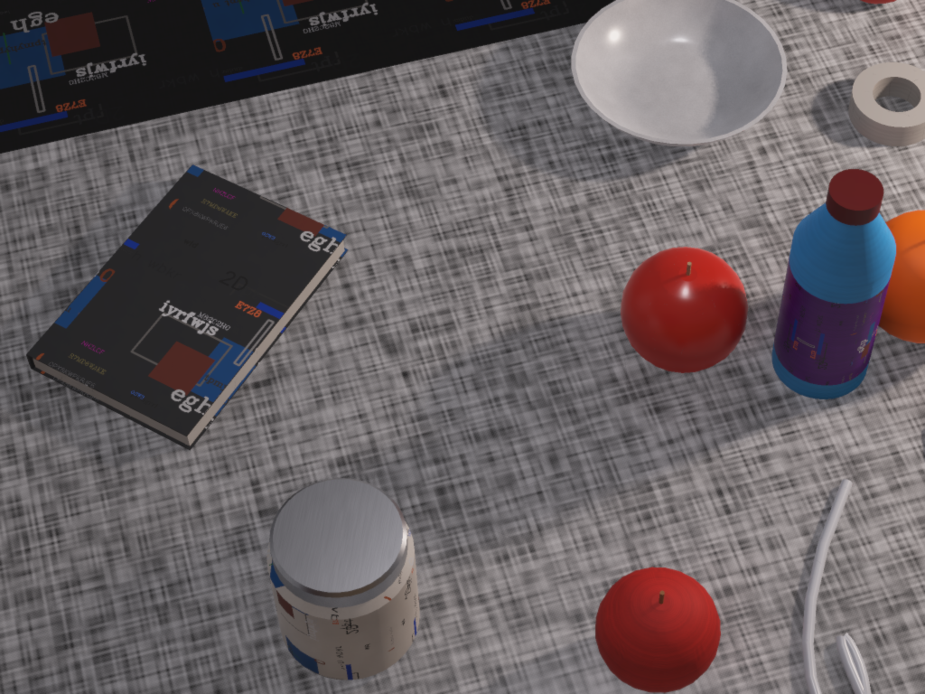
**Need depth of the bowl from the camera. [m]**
approximately 1.35 m

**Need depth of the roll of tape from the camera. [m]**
approximately 1.30 m

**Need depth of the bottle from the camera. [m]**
approximately 1.11 m

